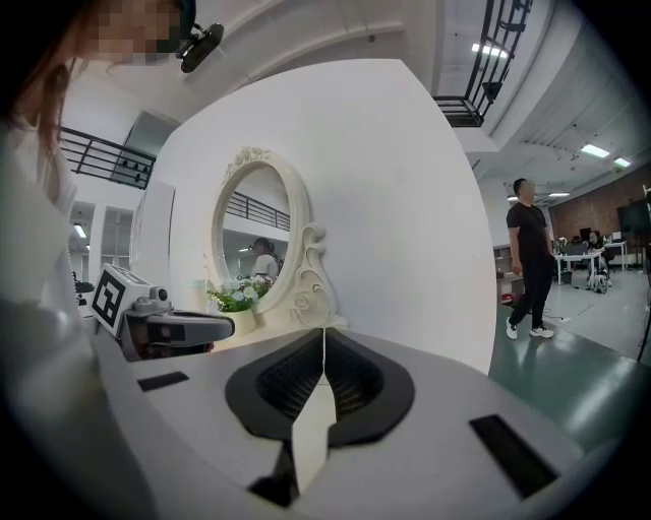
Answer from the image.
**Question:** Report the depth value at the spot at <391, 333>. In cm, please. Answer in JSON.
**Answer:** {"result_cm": 38.8}

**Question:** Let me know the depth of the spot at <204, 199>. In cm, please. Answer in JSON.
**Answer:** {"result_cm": 69.6}

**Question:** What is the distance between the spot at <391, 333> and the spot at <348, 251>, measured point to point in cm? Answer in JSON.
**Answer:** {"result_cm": 26.7}

